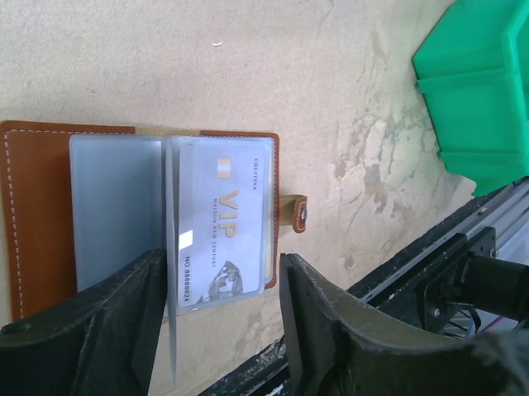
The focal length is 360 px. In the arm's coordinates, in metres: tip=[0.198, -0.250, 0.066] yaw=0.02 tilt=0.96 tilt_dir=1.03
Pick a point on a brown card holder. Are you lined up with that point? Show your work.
Brown card holder: pixel (30, 142)
Going straight down, the gripper lands at: (162, 237)
Offset right in the picture ≈ -0.065 m
Offset up in the picture ≈ 0.046 m
Picture right, in the arm's axes = (cos(yaw), sin(yaw)) = (cos(0.02), sin(0.02)) = (1.000, 0.020)
Picture up, in the arm's axes = (-sin(yaw), cos(yaw)) = (-0.020, 1.000)
Move = offset right × picture right + offset up × picture up = -0.065 × (1.000, 0.020) + 0.046 × (-0.020, 1.000) = (-0.066, 0.045) m
New position = tip + move = (0.198, -0.250) + (-0.066, 0.045) = (0.132, -0.205) m
Length of the move = √((-0.066)² + 0.045²) = 0.080 m
Lined up (within 0.02 m)? 0.080 ≥ 0.02, so no
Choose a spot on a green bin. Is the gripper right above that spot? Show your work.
Green bin: pixel (488, 57)
Going straight down, the gripper lands at: (162, 237)
Offset right in the picture ≈ 0.245 m
Offset up in the picture ≈ 0.128 m
Picture right, in the arm's axes = (cos(yaw), sin(yaw)) = (cos(0.02), sin(0.02)) = (1.000, 0.020)
Picture up, in the arm's axes = (-sin(yaw), cos(yaw)) = (-0.020, 1.000)
Move = offset right × picture right + offset up × picture up = 0.245 × (1.000, 0.020) + 0.128 × (-0.020, 1.000) = (0.242, 0.133) m
New position = tip + move = (0.198, -0.250) + (0.242, 0.133) = (0.440, -0.117) m
Length of the move = √(0.242² + 0.133²) = 0.276 m
Lined up (within 0.02 m)? 0.276 ≥ 0.02, so no
